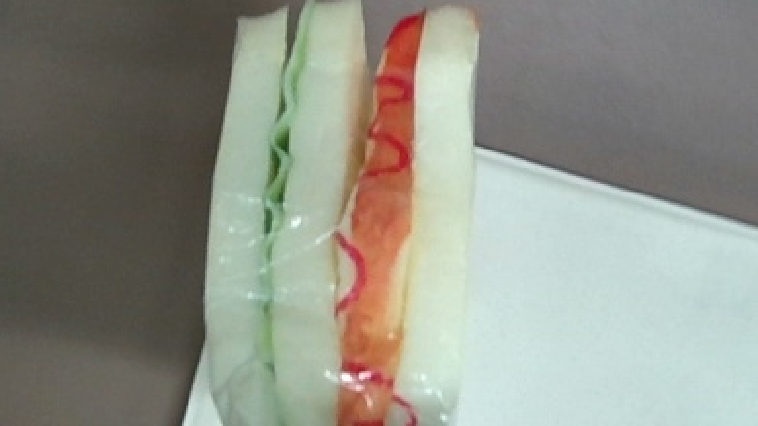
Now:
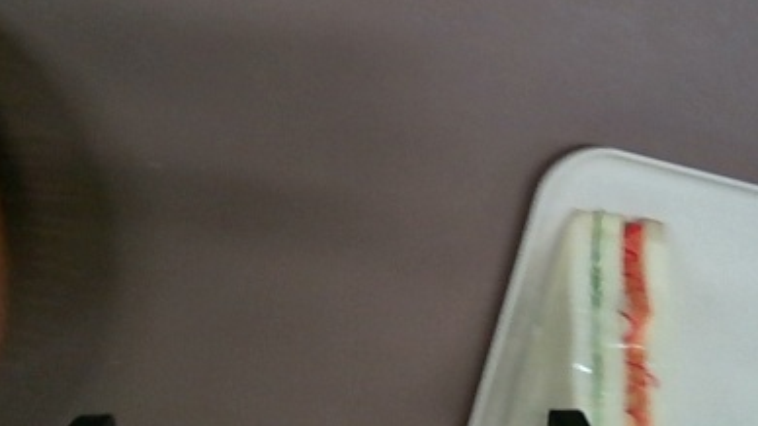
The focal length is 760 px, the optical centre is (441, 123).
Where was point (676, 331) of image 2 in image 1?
[458, 368]
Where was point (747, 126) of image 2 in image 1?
[562, 90]
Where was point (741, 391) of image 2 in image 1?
out of view
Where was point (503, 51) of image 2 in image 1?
out of view
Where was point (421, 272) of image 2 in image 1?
[89, 283]
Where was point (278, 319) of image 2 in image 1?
out of view
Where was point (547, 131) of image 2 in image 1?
hidden
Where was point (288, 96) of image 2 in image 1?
out of view
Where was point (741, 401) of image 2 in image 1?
out of view
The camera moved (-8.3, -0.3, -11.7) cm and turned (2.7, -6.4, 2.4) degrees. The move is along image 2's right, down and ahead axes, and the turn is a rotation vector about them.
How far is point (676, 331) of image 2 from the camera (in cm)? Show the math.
Same point in image 1: (458, 368)
Lens distortion: small
With the camera's turn undone = (458, 368) rotated by (-2.7, 6.4, -2.4) degrees = (556, 408)
Parallax in x = 556 - 676 = -120 px
Pixels from centre = 556 - 441 = 115 px
Depth = (focal length * move right - pixels from centre * move ahead) / parallax = (760 * (-8.3) - 115 * (-11.7)) / (-120) = (-6308 - (-1345.5)) / (-120) = -4962.5 / (-120) = 41.4 cm
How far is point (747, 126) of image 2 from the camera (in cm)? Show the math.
Same point in image 1: (562, 90)
Lens distortion: small
With the camera's turn undone = (562, 90) rotated by (-2.7, 6.4, -2.4) degrees = (650, 119)
Parallax in x = 650 - 747 = -97 px
Pixels from centre = 650 - 441 = 209 px
Depth = (focal length * move right - pixels from centre * move ahead) / parallax = (760 * (-8.3) - 209 * (-11.7)) / (-97) = (-6308 - (-2445.3)) / (-97) = -3862.7 / (-97) = 39.8 cm
